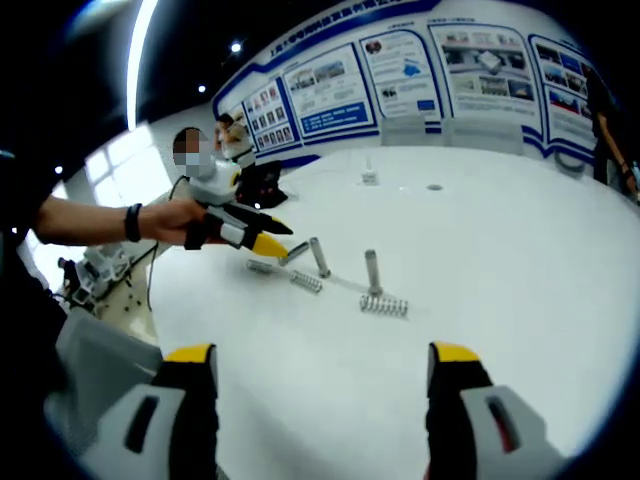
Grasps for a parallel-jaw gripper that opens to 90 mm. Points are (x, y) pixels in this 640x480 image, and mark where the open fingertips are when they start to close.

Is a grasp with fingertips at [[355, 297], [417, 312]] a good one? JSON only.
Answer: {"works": true}

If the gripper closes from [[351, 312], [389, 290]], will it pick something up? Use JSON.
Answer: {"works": false, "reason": "blocked"}

